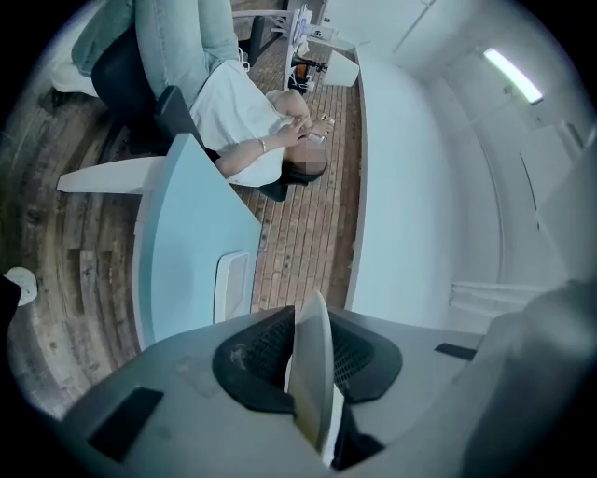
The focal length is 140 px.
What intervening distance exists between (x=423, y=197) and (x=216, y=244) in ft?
5.171

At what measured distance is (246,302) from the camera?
30.19 inches

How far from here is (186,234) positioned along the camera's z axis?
184mm

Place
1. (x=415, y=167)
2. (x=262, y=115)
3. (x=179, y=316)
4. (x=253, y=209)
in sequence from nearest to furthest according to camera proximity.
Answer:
(x=179, y=316) < (x=262, y=115) < (x=253, y=209) < (x=415, y=167)

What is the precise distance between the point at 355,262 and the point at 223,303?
864 mm

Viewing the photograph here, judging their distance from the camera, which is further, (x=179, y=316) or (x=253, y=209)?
(x=253, y=209)

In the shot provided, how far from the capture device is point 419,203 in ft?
3.350

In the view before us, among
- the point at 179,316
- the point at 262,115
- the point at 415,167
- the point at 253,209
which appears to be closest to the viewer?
the point at 179,316

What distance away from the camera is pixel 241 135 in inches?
16.51

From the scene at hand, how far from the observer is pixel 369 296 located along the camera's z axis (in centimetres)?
89.9

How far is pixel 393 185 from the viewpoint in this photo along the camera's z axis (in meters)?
0.983

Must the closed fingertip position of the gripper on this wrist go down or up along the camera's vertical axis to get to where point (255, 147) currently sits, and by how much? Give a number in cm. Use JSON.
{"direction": "up", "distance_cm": 38.1}

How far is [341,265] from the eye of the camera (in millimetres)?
1019

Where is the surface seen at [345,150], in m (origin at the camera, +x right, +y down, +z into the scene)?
(0.385, -0.764, 1.080)

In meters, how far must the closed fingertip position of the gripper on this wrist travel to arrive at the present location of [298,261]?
0.865

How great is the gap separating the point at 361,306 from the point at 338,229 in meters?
0.584

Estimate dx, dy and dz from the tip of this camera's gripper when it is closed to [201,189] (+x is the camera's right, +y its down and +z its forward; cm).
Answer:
(-17.6, -13.7, 9.3)

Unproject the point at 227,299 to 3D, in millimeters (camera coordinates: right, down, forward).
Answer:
(-218, 179, 368)

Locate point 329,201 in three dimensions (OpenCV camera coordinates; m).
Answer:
(0.214, -0.281, 1.028)

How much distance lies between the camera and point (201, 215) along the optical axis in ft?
0.725

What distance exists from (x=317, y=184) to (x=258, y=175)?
579 mm

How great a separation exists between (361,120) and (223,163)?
1.431m

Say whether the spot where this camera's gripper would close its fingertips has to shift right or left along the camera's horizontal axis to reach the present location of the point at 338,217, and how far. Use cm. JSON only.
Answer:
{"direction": "right", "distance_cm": 26.9}

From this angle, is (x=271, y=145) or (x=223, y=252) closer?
(x=223, y=252)

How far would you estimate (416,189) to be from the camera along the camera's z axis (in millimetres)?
1028

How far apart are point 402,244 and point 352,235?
16.31 inches
